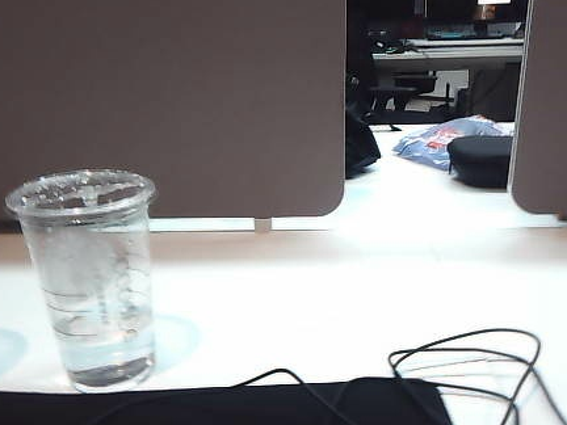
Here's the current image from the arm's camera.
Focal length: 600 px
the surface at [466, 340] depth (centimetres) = 48.6
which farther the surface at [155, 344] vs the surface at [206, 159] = surface at [206, 159]
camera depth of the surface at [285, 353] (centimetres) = 48.0
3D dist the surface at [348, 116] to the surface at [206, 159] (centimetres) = 33.8
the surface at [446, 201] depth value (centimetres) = 86.1
